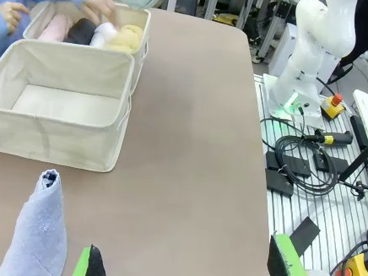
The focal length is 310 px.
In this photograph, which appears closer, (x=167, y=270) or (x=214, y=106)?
(x=167, y=270)

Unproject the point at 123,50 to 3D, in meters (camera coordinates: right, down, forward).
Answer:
(-0.138, -0.208, 0.689)

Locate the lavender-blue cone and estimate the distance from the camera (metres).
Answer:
(36, 240), 0.378 metres

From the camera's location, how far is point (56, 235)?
0.413 meters

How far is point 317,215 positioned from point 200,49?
2.055 feet

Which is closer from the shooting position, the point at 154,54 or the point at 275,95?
the point at 154,54

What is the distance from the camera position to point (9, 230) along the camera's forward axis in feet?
1.524

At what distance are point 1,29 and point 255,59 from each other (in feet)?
7.832

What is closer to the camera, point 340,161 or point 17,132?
point 17,132

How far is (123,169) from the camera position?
23.81 inches

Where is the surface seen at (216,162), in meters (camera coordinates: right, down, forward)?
(0.072, 0.053, 0.674)

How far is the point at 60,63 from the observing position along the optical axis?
25.30 inches

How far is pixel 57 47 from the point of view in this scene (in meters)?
0.612

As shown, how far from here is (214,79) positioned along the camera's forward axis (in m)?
0.870

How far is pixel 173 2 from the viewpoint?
2.234 metres

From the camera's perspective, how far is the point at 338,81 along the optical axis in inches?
112.32

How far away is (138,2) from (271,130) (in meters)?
0.666

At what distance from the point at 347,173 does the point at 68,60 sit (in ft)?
2.620
